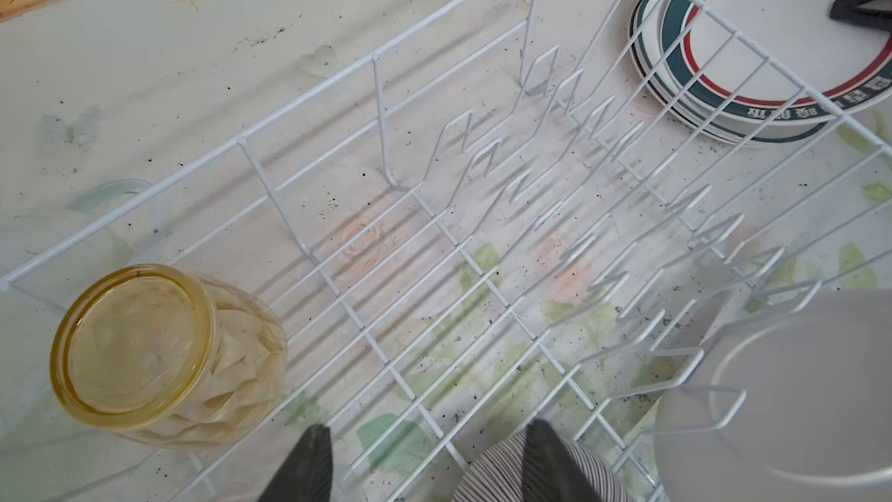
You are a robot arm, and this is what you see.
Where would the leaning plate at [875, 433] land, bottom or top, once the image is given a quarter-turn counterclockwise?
Top
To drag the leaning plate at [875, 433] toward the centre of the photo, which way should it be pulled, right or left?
Left
